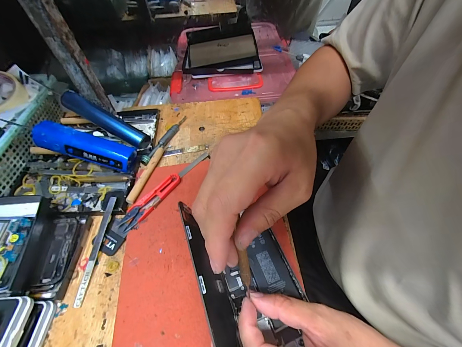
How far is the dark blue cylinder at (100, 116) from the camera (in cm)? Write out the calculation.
Edges: (61, 94), (149, 144)
Physical size parallel to the image plane ≈ 16.9 cm
Size in pixels = √((149 - 61)² + (144 - 94)²) = 101 px
Focal length ≈ 220 px
Depth = focal length · physical size / size in pixels = 220 · 16.9 / 101 = 36.8 cm
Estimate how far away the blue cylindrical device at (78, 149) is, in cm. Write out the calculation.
Edges: (31, 129), (136, 163)
Physical size parallel to the image plane ≈ 16.0 cm
Size in pixels = √((136 - 31)² + (163 - 129)²) = 110 px
Depth = focal length · physical size / size in pixels = 220 · 16.0 / 110 = 32.0 cm
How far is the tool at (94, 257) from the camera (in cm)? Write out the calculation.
Edges: (113, 197), (75, 308)
Physical size parallel to the image plane ≈ 14.5 cm
Size in pixels = √((113 - 75)² + (308 - 197)²) = 117 px
Depth = focal length · physical size / size in pixels = 220 · 14.5 / 117 = 27.3 cm
